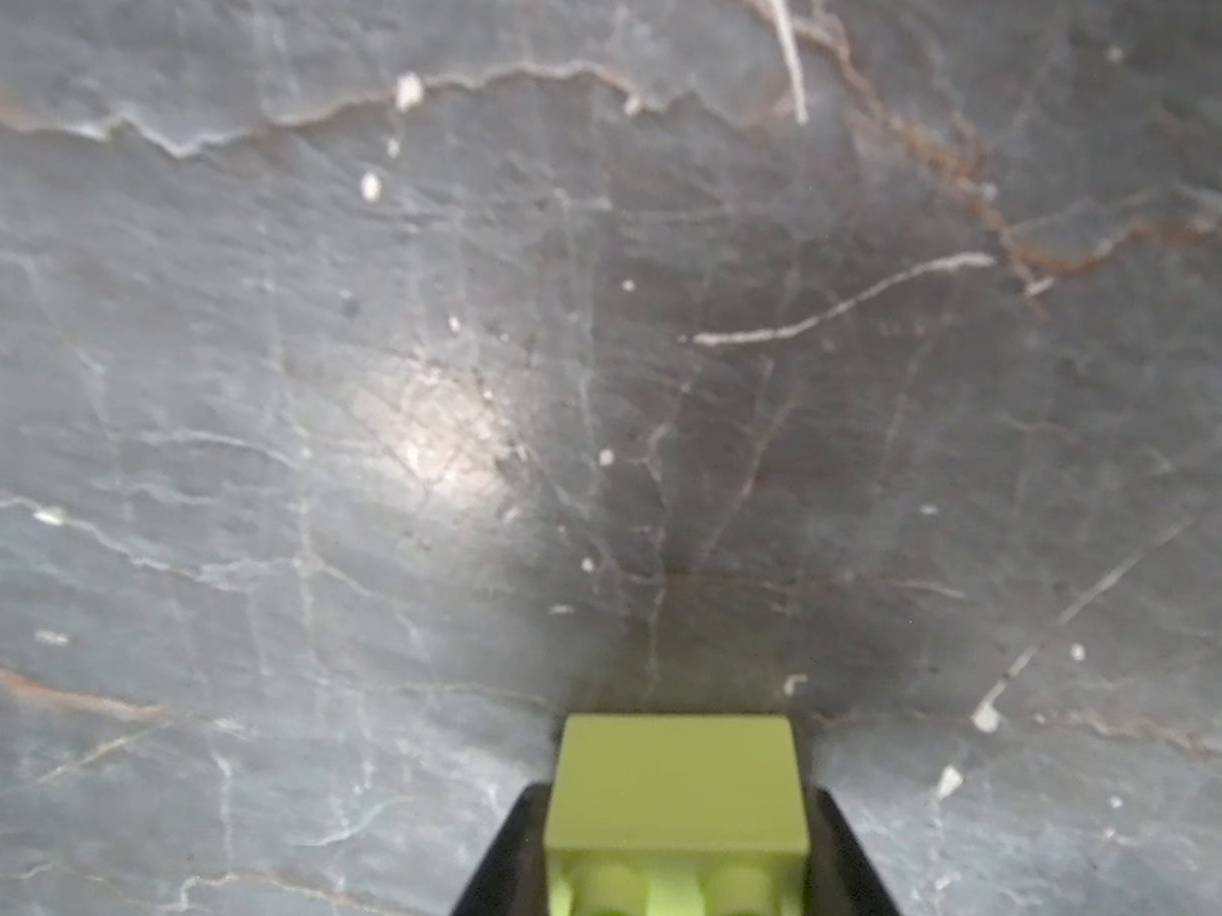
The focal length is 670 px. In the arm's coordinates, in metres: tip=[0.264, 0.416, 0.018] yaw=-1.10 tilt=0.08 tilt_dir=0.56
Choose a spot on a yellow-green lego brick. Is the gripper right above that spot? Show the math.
Yellow-green lego brick: at (677, 771)
Going straight down, the gripper lands at: (691, 818)
Error right in the image: about -0.002 m
Error up in the image: about 0.012 m
Image right, in the arm's axes = (cos(yaw), sin(yaw)) = (cos(-1.10), sin(-1.10)) = (0.454, -0.891)
Image up, in the arm's axes = (-sin(yaw), cos(yaw)) = (0.891, 0.454)
Move = error right * image right + error up * image up = -0.002 * (0.454, -0.891) + 0.012 * (0.891, 0.454) = (0.010, 0.007) m
Goal = tip + move = (0.264, 0.416) + (0.010, 0.007) = (0.274, 0.423) m
Distance to move = sqrt(0.010^2 + 0.007^2) = 0.012 m
Lined up (within 0.02 m)? 0.012 < 0.02, so yes
